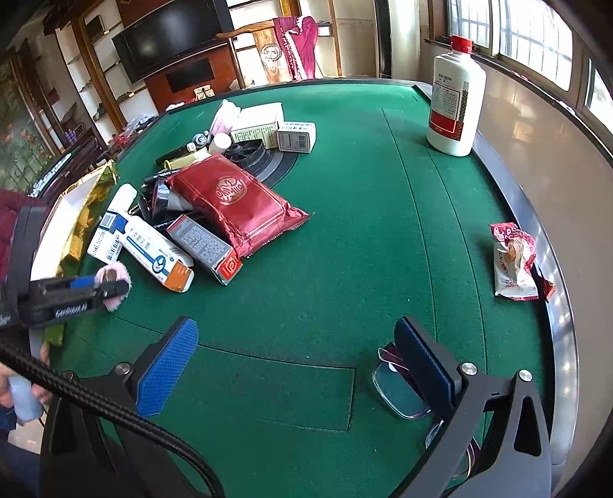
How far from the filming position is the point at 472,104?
0.645 ft

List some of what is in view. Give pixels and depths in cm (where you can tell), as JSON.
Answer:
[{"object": "snack wrapper", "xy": [513, 261]}, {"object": "white bottle", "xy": [454, 104], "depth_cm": 21.1}, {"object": "red pouch", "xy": [234, 199], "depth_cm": 23.1}]

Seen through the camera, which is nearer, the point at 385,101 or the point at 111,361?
the point at 111,361

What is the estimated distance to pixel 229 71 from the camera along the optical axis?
5.444 ft

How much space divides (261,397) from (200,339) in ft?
0.240

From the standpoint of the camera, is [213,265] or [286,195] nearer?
[213,265]

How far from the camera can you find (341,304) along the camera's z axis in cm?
18.2

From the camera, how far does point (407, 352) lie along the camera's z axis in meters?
0.096

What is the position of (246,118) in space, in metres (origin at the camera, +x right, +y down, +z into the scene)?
(-0.076, -0.209, 0.324)

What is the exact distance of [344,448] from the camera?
117mm

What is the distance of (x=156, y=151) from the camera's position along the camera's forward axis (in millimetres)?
449

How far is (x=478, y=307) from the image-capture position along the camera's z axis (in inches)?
6.01

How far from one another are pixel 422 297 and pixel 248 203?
181 millimetres

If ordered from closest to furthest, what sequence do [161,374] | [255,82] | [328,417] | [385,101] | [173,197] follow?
[161,374], [328,417], [173,197], [385,101], [255,82]

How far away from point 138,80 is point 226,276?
267.6cm

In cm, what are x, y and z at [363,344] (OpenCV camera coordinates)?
(5.1, 6.9, 16.0)

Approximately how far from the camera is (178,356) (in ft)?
0.297

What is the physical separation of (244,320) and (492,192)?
0.329 metres
